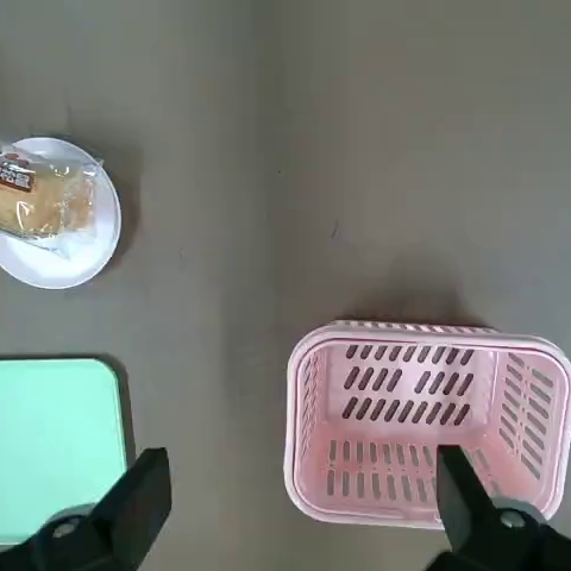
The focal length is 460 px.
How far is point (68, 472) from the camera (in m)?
0.632
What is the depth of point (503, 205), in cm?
55.4
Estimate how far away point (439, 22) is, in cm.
52.5
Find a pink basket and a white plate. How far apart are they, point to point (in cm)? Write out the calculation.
Pink basket: at (382, 393), depth ~ 59.8 cm
White plate: at (30, 264), depth ~ 59.0 cm
Gap in the image plane ~ 48.4 cm
Depth gap = 59.8 - 59.0 = 0.8 cm
Total distance = sqrt(gap in the image plane**2 + depth gap**2) = sqrt(48.4**2 + 0.8**2) = 48.4 cm
